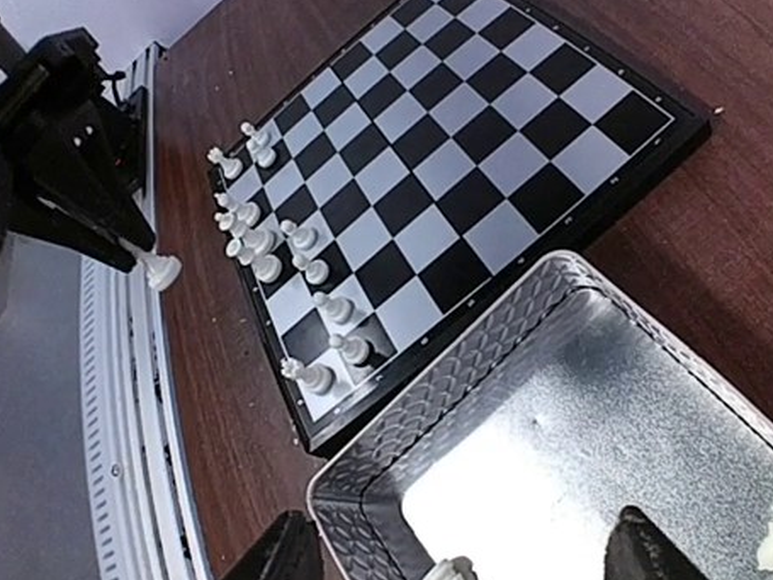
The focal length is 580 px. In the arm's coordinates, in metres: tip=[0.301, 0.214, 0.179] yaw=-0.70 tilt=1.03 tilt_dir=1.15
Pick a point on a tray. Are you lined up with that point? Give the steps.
Tray: at (568, 412)
Where the gripper would land if lowered straight down: (618, 538)
Error right in the image ≈ -0.018 m
Error up in the image ≈ 0.062 m
Image right, in the arm's axes = (cos(yaw), sin(yaw)) = (cos(-0.70), sin(-0.70)) = (0.765, -0.644)
Image up, in the arm's axes = (-sin(yaw), cos(yaw)) = (0.644, 0.765)
Move = error right × image right + error up × image up = -0.018 × (0.765, -0.644) + 0.062 × (0.644, 0.765) = (0.026, 0.059) m
New position = tip + move = (0.301, 0.214) + (0.026, 0.059) = (0.327, 0.273) m
Length of the move = √(0.026² + 0.059²) = 0.064 m
Lined up (within 0.02 m)? 0.064 ≥ 0.02, so no
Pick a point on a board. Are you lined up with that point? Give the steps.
Board: at (469, 140)
Where the gripper would land if lowered straight down: (618, 538)
Error right in the image ≈ -0.055 m
Error up in the image ≈ 0.225 m
Image right, in the arm's axes = (cos(yaw), sin(yaw)) = (cos(-0.70), sin(-0.70)) = (0.765, -0.644)
Image up, in the arm's axes = (-sin(yaw), cos(yaw)) = (0.644, 0.765)
Move = error right × image right + error up × image up = -0.055 × (0.765, -0.644) + 0.225 × (0.644, 0.765) = (0.103, 0.208) m
New position = tip + move = (0.301, 0.214) + (0.103, 0.208) = (0.404, 0.422) m
Length of the move = √(0.103² + 0.208²) = 0.232 m
Lined up (within 0.02 m)? 0.232 ≥ 0.02, so no
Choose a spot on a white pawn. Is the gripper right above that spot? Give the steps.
White pawn: at (337, 310)
Where the gripper would land if lowered straight down: (618, 538)
Error right in the image ≈ -0.140 m
Error up in the image ≈ 0.131 m
Image right, in the arm's axes = (cos(yaw), sin(yaw)) = (cos(-0.70), sin(-0.70)) = (0.765, -0.644)
Image up, in the arm's axes = (-sin(yaw), cos(yaw)) = (0.644, 0.765)
Move = error right × image right + error up × image up = -0.140 × (0.765, -0.644) + 0.131 × (0.644, 0.765) = (-0.023, 0.190) m
New position = tip + move = (0.301, 0.214) + (-0.023, 0.190) = (0.278, 0.404) m
Length of the move = √((-0.023)² + 0.190²) = 0.191 m
Lined up (within 0.02 m)? 0.191 ≥ 0.02, so no
